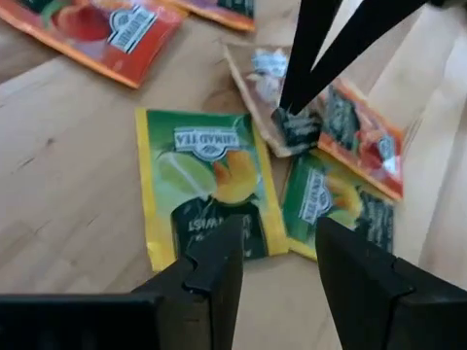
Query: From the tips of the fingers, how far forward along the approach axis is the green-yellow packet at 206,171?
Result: 4.6 centimetres
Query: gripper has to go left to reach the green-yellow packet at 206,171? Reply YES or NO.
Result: YES
